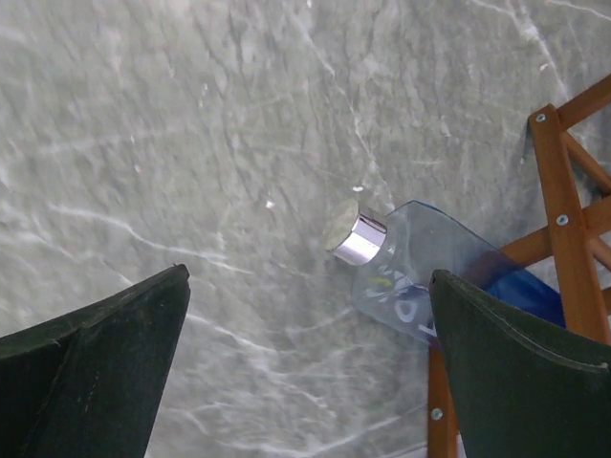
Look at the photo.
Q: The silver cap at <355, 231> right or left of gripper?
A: right
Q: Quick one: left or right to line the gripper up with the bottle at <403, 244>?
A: right
